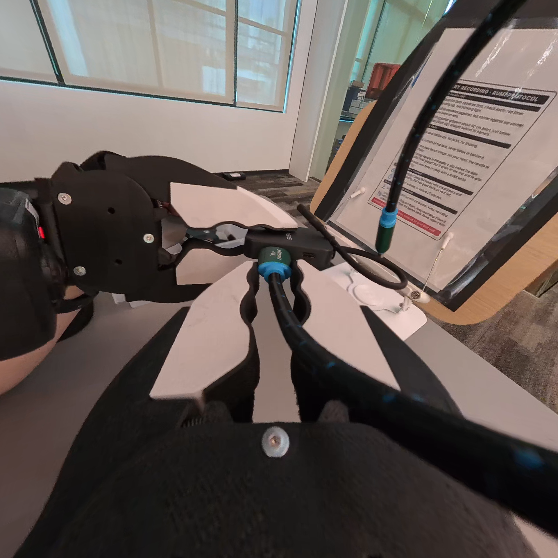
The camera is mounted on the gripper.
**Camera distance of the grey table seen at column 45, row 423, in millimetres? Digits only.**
267

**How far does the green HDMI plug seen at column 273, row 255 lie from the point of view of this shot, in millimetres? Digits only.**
144

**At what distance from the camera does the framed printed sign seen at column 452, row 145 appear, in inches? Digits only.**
12.2

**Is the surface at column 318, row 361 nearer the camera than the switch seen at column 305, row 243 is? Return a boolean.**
true

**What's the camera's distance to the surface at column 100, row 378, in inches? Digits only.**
12.3

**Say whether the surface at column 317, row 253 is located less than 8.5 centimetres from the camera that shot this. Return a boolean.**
false

